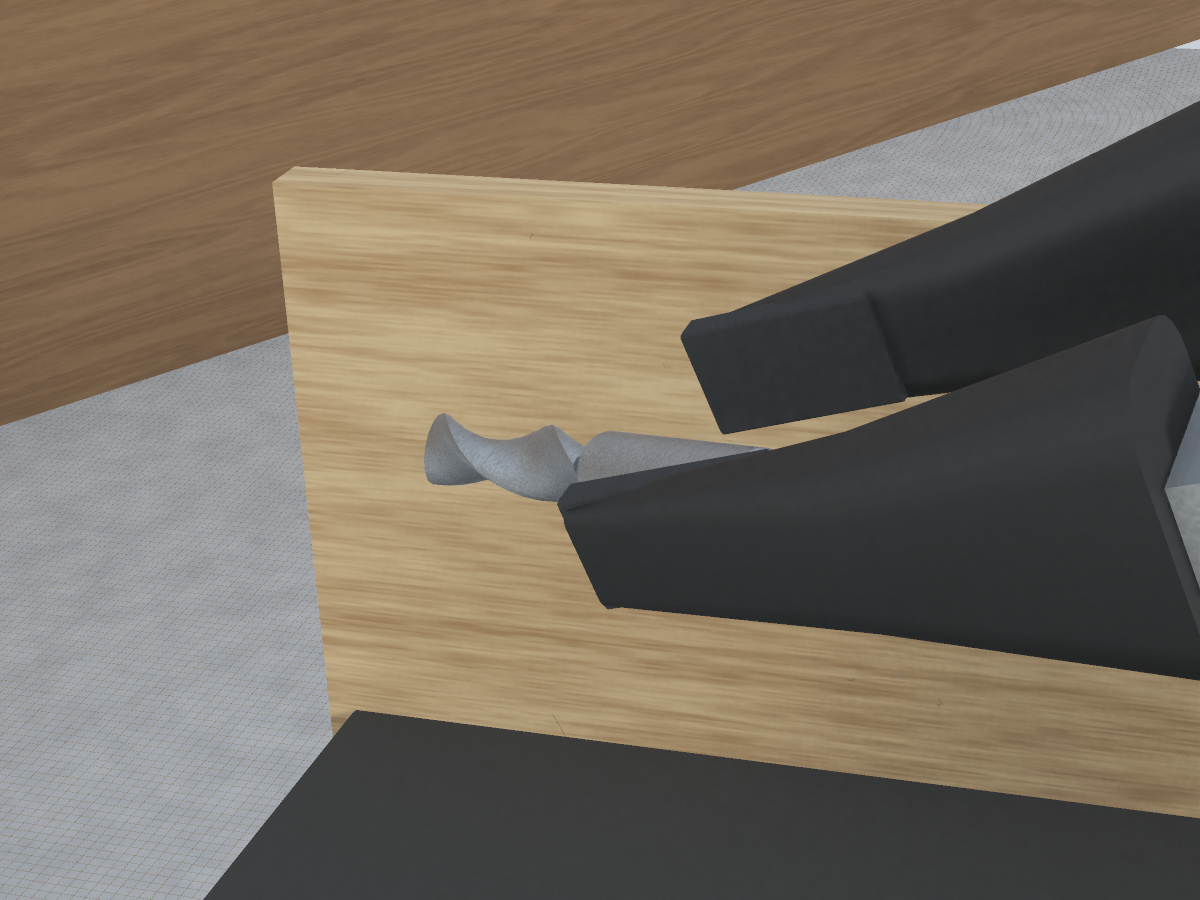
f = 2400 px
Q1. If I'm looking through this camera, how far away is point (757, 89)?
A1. 396.1 centimetres

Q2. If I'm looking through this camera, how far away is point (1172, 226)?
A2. 35.6 centimetres

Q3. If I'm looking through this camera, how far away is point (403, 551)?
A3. 95.6 centimetres

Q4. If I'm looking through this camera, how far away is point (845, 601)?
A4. 32.7 centimetres

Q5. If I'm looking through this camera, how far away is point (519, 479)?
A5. 39.9 centimetres

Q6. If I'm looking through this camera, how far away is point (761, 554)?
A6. 33.2 centimetres

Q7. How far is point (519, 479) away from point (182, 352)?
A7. 303.8 centimetres

